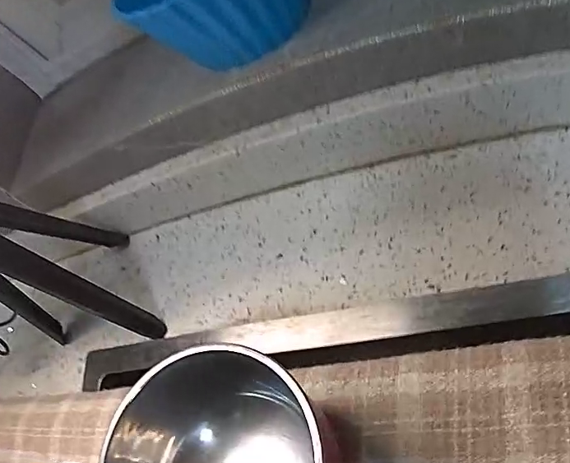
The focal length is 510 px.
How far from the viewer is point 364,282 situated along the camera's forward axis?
0.270 meters

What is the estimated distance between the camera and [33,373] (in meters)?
0.377

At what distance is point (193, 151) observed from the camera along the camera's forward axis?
0.307 meters

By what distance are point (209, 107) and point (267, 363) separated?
0.526 ft

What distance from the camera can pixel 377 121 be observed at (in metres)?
0.266

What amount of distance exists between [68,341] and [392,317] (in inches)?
10.18

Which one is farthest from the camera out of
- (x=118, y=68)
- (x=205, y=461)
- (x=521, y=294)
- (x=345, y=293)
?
(x=118, y=68)

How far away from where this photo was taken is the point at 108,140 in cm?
31.0

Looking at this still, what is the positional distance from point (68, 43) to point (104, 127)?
110mm

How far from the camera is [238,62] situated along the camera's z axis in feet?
0.875

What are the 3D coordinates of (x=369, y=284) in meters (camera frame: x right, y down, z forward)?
(0.045, 0.028, 0.268)

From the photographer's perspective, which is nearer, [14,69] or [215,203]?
[215,203]

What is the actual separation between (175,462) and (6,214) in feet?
0.620

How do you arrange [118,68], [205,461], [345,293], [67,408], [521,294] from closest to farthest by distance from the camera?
[205,461]
[521,294]
[345,293]
[67,408]
[118,68]

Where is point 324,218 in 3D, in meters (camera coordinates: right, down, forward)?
(0.023, -0.008, 0.302)

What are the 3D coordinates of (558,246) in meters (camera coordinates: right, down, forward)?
(0.135, 0.002, 0.226)

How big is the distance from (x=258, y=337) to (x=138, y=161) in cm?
13.6

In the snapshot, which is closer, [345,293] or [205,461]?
[205,461]

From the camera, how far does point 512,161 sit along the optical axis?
0.260 metres

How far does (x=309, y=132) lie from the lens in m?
0.278

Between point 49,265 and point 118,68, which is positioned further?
point 118,68

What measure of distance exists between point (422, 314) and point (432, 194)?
0.071 m

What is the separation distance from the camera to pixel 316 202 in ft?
1.018
